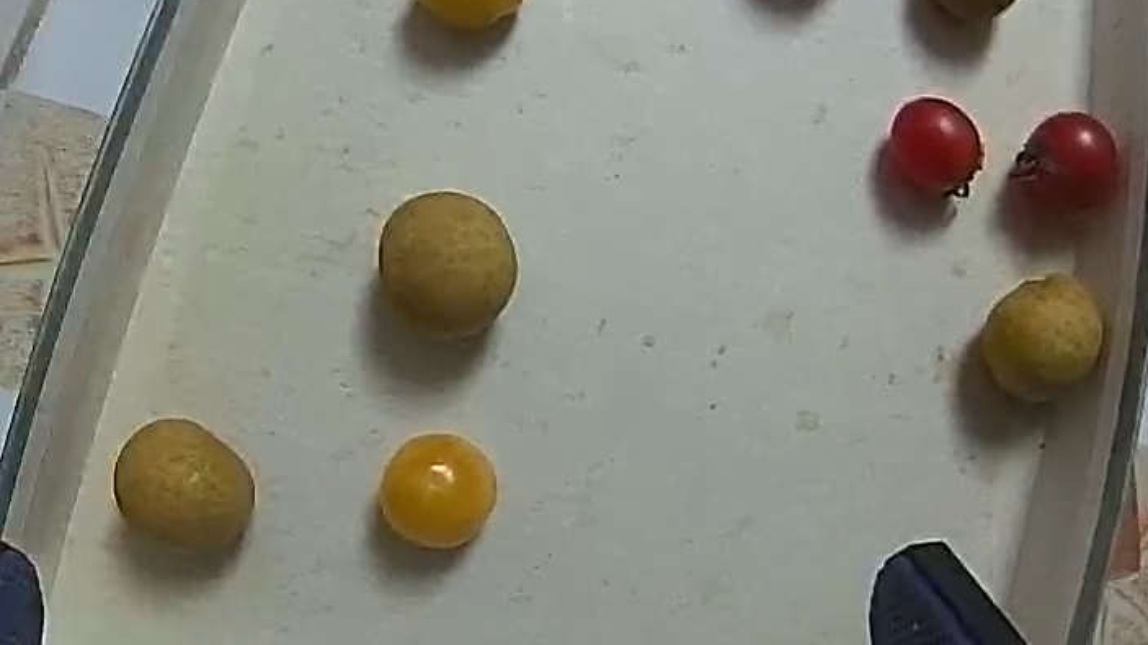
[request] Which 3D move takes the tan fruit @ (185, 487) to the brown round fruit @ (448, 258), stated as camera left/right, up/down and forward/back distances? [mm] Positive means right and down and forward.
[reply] (+49, -43, +4)
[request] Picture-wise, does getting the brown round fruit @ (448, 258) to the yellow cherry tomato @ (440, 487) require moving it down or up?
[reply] down
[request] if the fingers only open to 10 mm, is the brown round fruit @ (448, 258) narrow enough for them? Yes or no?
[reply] No.
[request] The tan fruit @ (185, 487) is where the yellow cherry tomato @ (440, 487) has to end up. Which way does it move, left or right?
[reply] left
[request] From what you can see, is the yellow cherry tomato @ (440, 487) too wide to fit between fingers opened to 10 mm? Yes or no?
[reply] Yes.
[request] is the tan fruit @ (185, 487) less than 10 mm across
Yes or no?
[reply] No.
